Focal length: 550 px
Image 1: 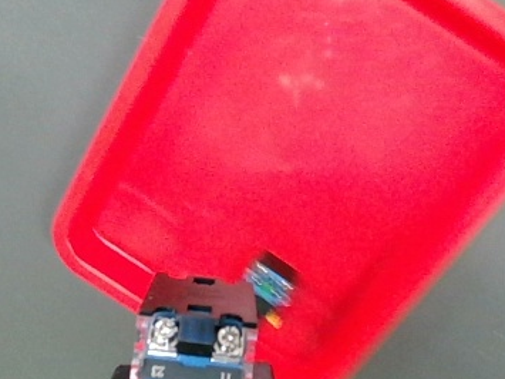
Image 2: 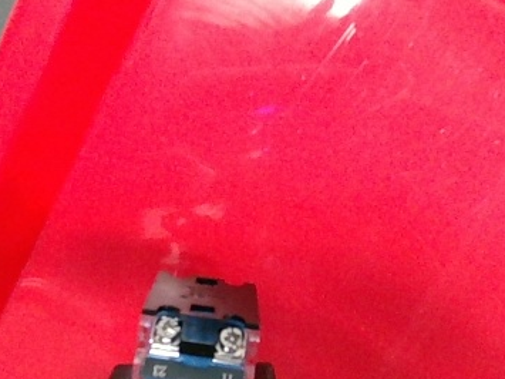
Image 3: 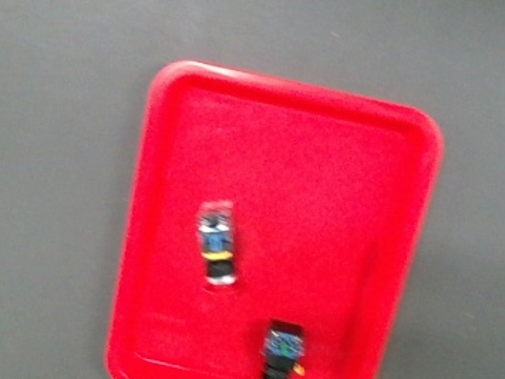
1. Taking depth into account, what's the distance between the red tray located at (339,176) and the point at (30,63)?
313 millimetres.
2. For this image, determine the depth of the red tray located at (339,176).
535 millimetres.
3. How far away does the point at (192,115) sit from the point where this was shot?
524 millimetres.
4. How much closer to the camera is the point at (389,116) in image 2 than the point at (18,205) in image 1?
304 millimetres.
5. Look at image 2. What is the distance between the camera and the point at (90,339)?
190 millimetres.
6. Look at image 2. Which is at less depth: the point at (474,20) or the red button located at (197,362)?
The red button located at (197,362).
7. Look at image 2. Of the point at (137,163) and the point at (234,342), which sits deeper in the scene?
The point at (137,163).
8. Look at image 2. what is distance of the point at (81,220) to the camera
181 millimetres.
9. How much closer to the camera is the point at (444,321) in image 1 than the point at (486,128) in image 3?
82 millimetres.
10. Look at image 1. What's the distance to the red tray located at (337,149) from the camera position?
416 millimetres.
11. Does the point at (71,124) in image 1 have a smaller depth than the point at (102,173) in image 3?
Yes.
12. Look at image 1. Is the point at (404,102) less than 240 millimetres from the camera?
No.
